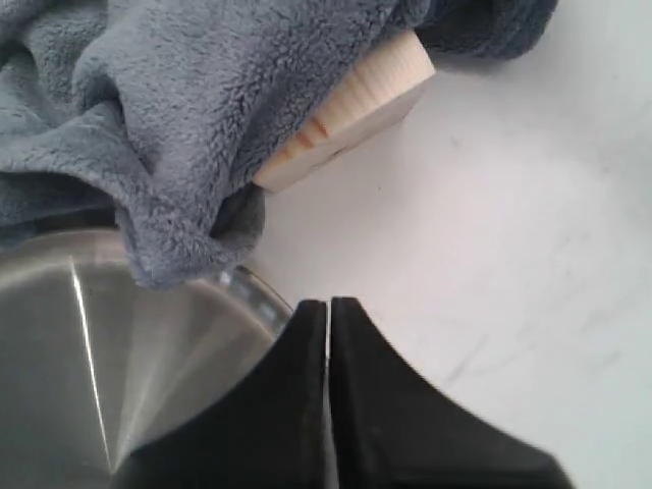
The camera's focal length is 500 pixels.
**In the wrist camera image, what side-to-side and up-down translation aligns the tool tip with the towel located at (x=146, y=109)?**
Left: 6.1 cm; up: 4.8 cm.

**How far is the towel located at (x=146, y=109) in front of your fingers, counting only the gripper's forward direction?**
6.9 cm.

